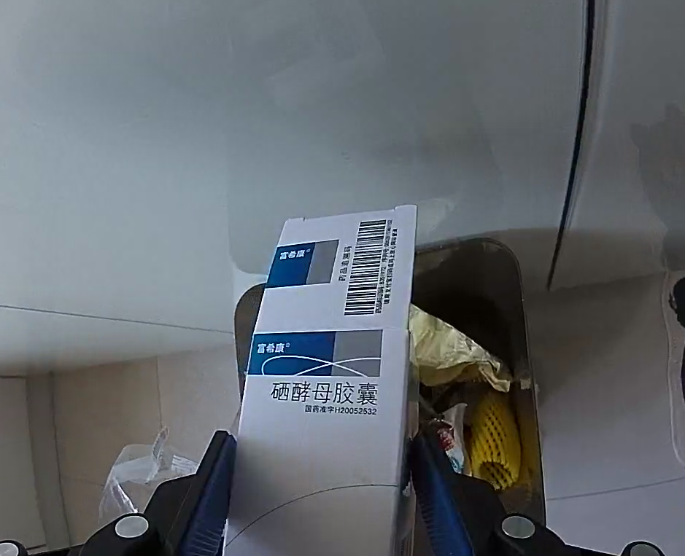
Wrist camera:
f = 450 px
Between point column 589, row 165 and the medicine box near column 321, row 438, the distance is 16.8 cm.
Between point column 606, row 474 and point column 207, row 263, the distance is 56.8 cm.
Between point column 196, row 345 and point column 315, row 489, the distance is 62.2 cm.
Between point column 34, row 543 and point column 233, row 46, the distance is 127.3 cm.
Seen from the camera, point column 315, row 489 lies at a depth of 9.7 cm.
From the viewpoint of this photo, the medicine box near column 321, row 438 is 10.3 cm away.
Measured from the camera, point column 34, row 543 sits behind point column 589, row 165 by 62.5 cm.
